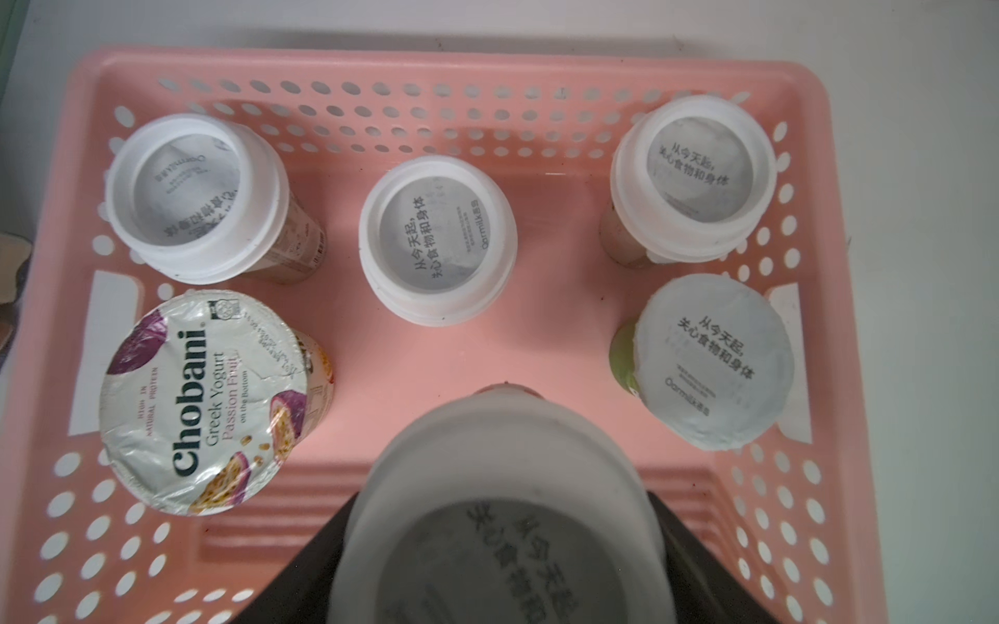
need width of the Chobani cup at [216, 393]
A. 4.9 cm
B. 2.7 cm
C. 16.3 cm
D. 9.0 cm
D

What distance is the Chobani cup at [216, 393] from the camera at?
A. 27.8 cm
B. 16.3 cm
B

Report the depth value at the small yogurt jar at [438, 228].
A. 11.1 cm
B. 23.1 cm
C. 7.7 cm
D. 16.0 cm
D

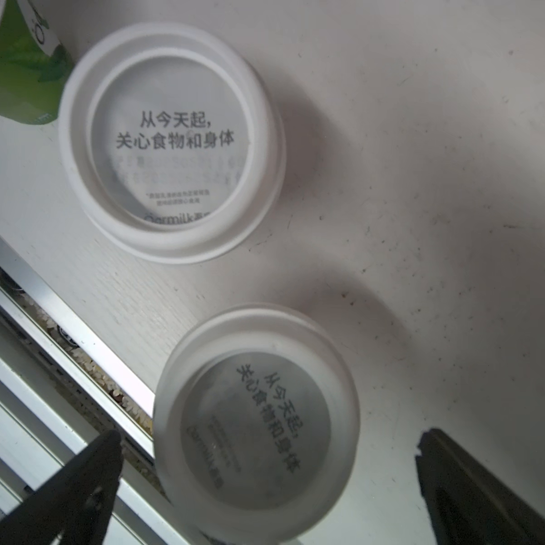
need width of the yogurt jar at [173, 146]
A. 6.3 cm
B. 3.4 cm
A

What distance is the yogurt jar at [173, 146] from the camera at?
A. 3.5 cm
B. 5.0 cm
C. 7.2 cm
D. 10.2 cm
D

